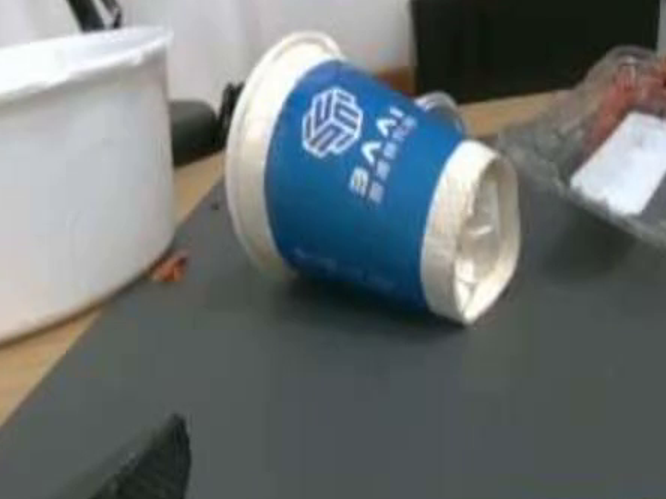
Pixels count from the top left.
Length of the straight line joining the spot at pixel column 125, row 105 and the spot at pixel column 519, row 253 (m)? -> 0.205 metres
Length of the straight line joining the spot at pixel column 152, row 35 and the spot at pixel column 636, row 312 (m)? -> 0.327 metres
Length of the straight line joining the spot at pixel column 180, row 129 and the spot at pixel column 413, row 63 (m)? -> 0.218 metres
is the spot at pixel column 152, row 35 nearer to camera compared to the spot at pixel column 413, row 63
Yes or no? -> yes
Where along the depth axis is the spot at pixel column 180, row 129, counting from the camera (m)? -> 0.661 metres
